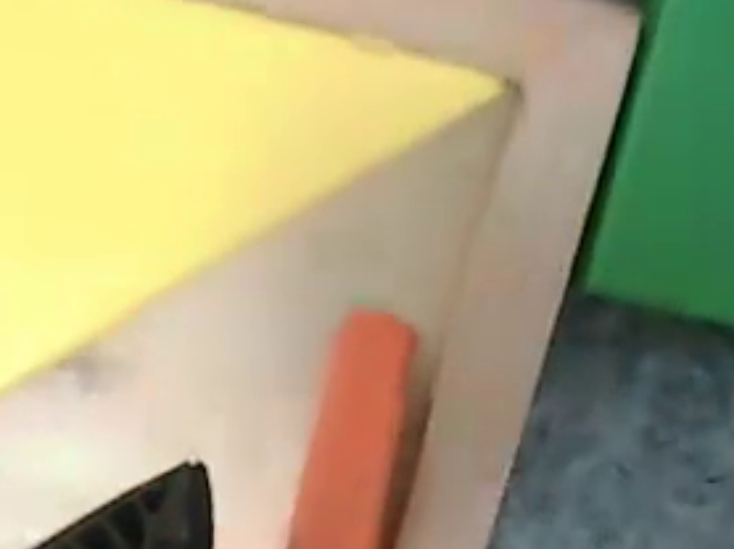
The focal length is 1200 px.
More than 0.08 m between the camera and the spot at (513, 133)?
yes
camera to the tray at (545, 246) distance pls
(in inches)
It's roughly 5.5 in from the lens.
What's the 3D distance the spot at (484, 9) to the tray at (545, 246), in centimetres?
Just about 2.8 cm.
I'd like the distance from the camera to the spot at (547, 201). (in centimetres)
I'd estimate 13.9 cm.
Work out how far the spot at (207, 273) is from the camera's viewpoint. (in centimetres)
I'd say 14.4 cm.
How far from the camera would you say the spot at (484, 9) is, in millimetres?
Its depth is about 134 mm.
